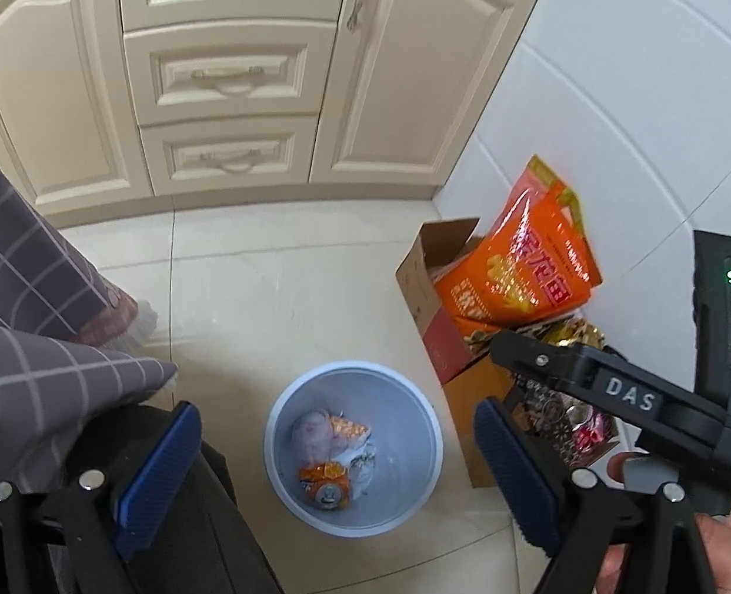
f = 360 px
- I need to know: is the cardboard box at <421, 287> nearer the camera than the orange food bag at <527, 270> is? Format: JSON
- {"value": false}
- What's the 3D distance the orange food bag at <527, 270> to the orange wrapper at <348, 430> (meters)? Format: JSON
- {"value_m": 0.464}
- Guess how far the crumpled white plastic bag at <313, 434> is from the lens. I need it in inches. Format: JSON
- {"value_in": 24.6}
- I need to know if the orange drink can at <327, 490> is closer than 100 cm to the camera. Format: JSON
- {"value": true}
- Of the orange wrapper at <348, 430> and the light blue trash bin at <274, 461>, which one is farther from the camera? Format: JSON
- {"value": "orange wrapper"}
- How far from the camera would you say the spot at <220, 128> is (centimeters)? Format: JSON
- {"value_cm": 67.9}
